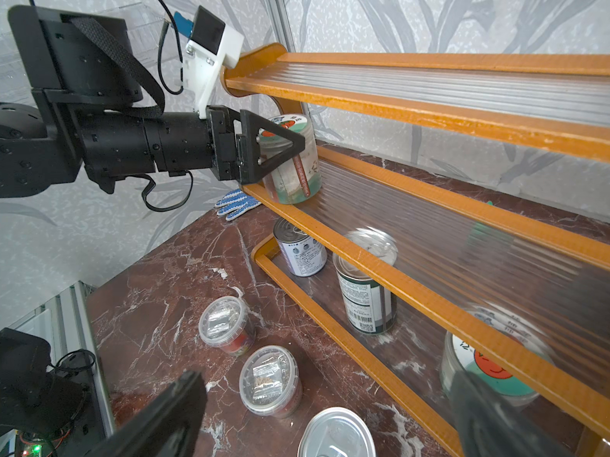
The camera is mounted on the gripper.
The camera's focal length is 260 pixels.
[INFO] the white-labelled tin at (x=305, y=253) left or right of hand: Left
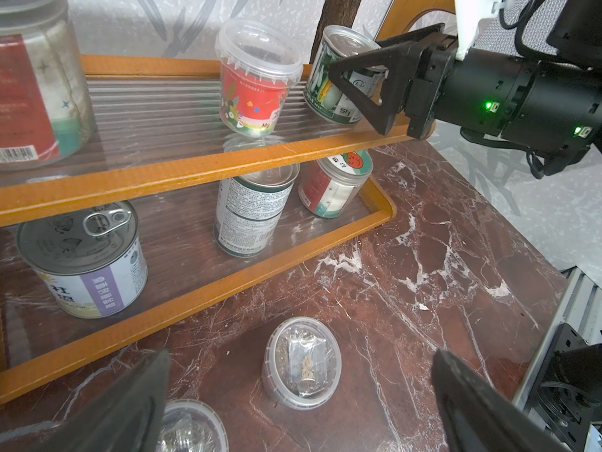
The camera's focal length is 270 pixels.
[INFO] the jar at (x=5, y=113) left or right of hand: Left
